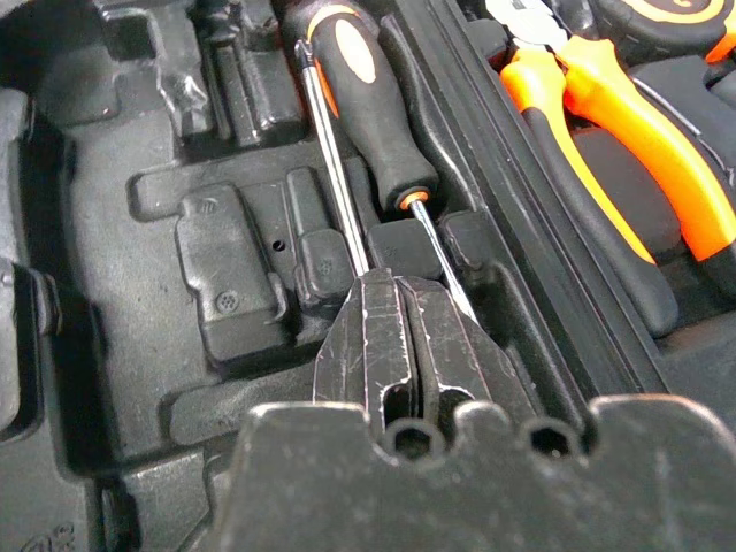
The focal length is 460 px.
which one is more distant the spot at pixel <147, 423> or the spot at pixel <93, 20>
spot at pixel <93, 20>
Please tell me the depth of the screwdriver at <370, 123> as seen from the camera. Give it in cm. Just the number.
12.4
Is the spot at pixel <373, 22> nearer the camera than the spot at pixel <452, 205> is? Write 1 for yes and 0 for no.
0
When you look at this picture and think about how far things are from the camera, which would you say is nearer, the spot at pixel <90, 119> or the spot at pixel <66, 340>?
spot at pixel <66, 340>
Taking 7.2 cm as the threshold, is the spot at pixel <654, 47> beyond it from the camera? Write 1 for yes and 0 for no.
1
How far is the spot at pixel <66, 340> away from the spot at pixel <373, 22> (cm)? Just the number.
12.8
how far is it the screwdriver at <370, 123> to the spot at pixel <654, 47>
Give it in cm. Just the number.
10.7
